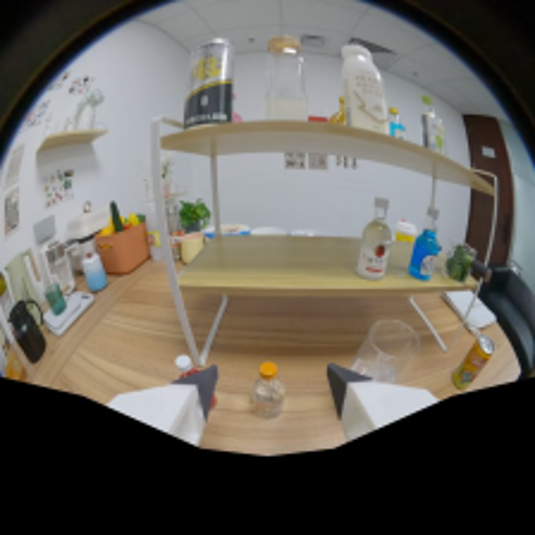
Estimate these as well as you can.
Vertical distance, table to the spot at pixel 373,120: 34.7 cm
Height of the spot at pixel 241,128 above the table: 32.1 cm
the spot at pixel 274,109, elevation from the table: 34.7 cm
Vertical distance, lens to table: 27.6 cm
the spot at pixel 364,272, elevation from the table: 16.8 cm
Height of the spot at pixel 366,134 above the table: 32.3 cm
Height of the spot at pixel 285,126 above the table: 32.2 cm
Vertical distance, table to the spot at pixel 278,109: 34.7 cm
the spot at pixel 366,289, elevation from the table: 15.8 cm
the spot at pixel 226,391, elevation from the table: 0.0 cm
